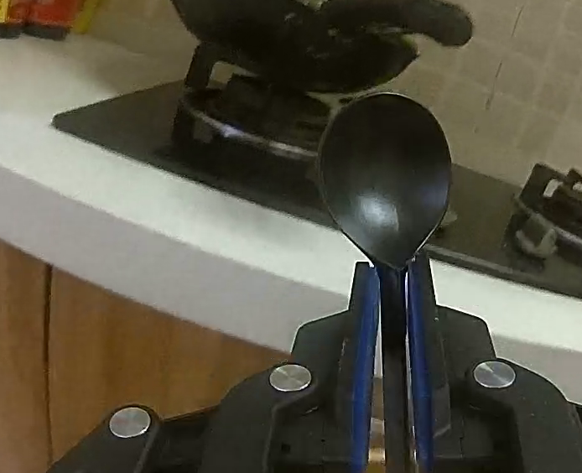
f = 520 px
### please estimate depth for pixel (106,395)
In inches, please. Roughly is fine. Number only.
14

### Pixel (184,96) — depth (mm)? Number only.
541

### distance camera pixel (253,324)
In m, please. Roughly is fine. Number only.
0.29

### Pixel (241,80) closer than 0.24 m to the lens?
No

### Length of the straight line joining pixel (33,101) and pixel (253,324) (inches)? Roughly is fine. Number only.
11

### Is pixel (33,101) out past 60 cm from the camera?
No

